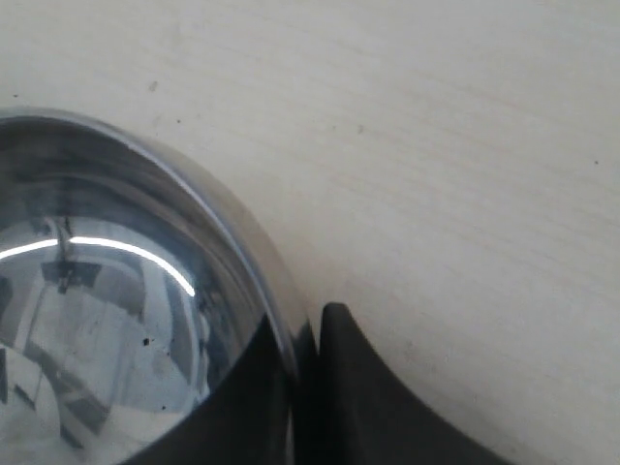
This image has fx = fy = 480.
**Question:** Do you think the spot at (262,406) or the spot at (582,45) is closer to the camera? Answer in a sentence.
**Answer:** That's the spot at (262,406).

**Question:** Checking: how far is the spot at (124,132) from my camera right now? Answer in a sentence.
**Answer:** It's about 17.7 cm away.

**Question:** Estimate how far from the lens the spot at (298,199) is. Tell me briefly.
**Answer:** 15.7 cm or so.

